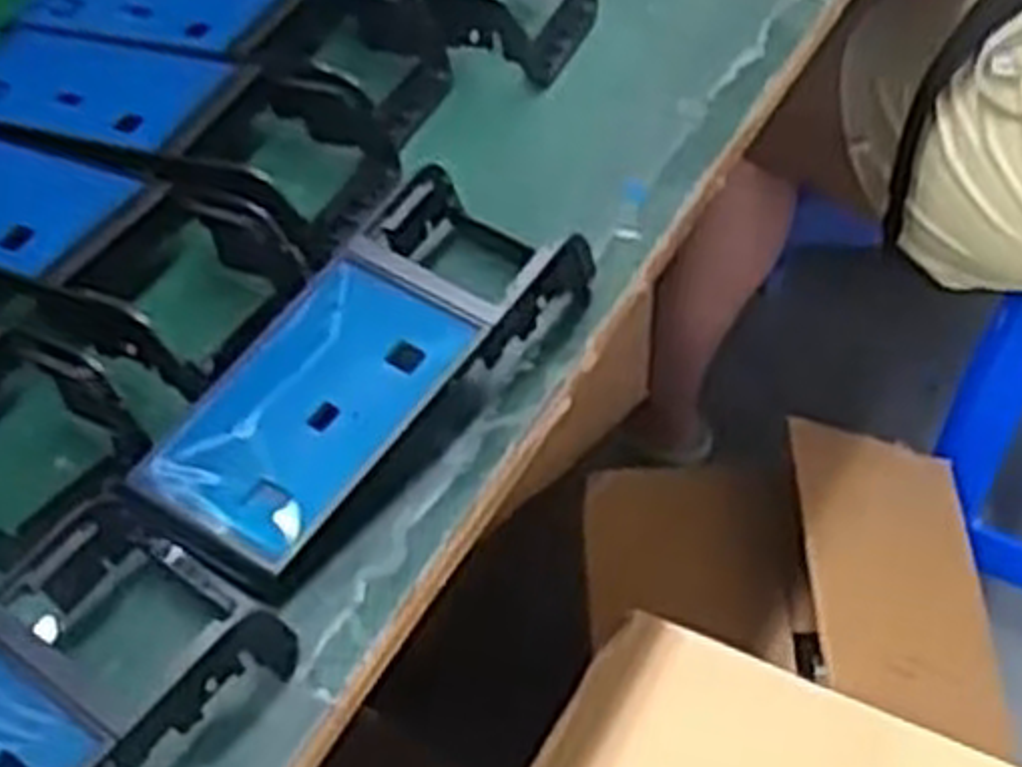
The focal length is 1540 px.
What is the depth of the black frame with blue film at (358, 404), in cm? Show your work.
Endpoints: (581, 234), (245, 582)
Physical size: about 19.2 cm
Apparent size = sqrt((581 - 245)^2 + (582 - 234)^2) = 484 px
Distance = focal length * physical size / apparent size = 1540 * 19.2 / 484 = 61.1 cm
